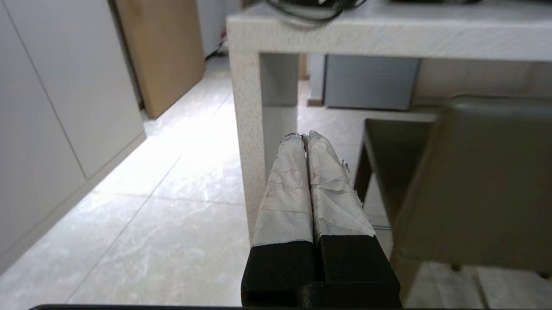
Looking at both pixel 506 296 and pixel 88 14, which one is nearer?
pixel 506 296

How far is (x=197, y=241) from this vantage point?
117.5 cm

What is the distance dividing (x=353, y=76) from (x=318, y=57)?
291 mm

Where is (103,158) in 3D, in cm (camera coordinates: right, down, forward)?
(-92.3, 2.0, 154.9)

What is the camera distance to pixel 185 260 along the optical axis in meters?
1.096

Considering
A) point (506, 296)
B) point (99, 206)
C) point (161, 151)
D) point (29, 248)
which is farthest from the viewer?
point (161, 151)

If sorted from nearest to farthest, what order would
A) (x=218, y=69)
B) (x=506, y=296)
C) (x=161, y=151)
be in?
(x=506, y=296) → (x=161, y=151) → (x=218, y=69)

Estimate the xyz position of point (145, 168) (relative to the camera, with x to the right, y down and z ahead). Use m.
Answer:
(-0.735, 0.076, 1.628)

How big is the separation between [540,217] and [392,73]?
1889mm

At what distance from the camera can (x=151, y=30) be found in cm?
204.9

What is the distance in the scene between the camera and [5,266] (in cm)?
108.7

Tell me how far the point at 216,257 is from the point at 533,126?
3.401ft

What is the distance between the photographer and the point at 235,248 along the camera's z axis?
1.146 meters

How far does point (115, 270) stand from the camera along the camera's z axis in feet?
3.502

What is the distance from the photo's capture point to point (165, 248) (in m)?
1.148

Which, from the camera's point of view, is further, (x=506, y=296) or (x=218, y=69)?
(x=218, y=69)

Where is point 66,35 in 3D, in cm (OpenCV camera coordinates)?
(-94.1, -53.6, 130.3)

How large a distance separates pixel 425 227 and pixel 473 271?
2.841 feet

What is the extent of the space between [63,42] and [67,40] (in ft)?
0.078

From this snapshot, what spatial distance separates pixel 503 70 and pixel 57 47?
2.674 meters

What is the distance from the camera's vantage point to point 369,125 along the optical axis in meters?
0.745

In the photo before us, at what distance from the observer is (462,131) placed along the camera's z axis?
316mm

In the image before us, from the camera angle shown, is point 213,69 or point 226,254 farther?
point 213,69
